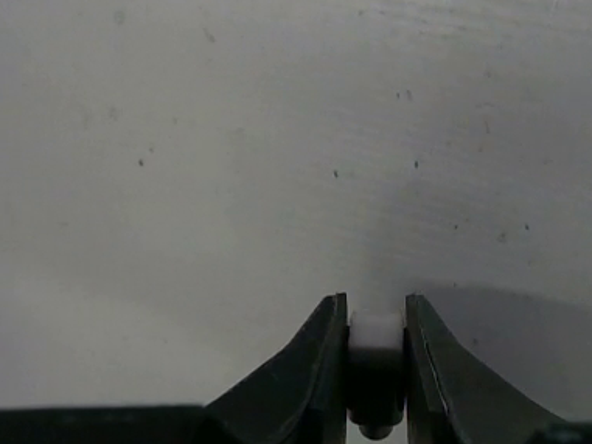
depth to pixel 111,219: 22 centimetres
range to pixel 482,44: 14 centimetres
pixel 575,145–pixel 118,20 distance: 14 centimetres
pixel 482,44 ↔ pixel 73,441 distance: 13 centimetres
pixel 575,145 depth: 14 centimetres
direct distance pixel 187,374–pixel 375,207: 10 centimetres
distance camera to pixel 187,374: 22 centimetres
